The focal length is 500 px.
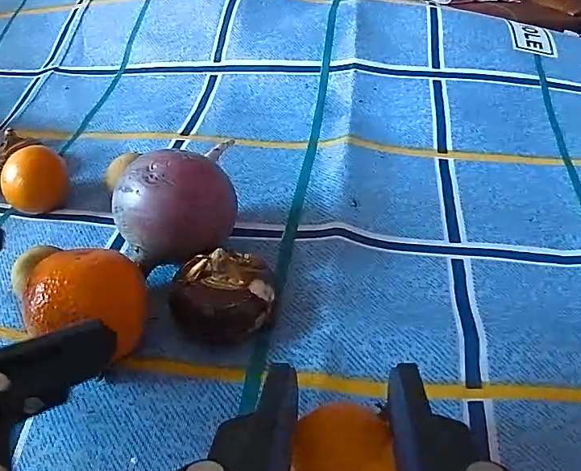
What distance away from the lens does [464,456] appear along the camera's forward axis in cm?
7.9

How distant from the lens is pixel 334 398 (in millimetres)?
158

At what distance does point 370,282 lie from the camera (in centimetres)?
20.0

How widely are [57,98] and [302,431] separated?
323 mm

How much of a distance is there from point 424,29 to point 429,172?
142 mm

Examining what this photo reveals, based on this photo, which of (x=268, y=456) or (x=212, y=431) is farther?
(x=212, y=431)

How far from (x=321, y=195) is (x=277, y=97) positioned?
0.110 metres

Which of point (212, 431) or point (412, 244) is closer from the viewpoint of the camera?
point (212, 431)

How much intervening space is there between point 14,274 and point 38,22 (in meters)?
0.323

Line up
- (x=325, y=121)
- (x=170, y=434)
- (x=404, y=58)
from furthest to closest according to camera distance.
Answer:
(x=404, y=58)
(x=325, y=121)
(x=170, y=434)

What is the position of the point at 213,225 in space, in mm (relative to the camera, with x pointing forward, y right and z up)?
(187, -29, 4)

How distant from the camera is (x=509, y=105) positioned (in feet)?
0.978

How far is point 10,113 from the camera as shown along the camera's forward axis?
33.2 centimetres

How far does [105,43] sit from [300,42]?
161mm

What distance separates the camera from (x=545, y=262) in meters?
0.209

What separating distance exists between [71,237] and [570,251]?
0.242 metres

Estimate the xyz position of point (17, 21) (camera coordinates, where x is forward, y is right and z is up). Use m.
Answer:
(0.392, -0.267, 0.206)

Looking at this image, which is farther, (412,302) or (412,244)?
(412,244)

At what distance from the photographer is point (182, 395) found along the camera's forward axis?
0.525 ft

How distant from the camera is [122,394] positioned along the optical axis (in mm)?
159

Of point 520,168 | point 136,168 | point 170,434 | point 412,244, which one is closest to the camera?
point 170,434

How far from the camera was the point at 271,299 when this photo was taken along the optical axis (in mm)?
179

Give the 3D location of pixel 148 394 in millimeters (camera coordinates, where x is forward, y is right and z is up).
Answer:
(159, -50, -54)
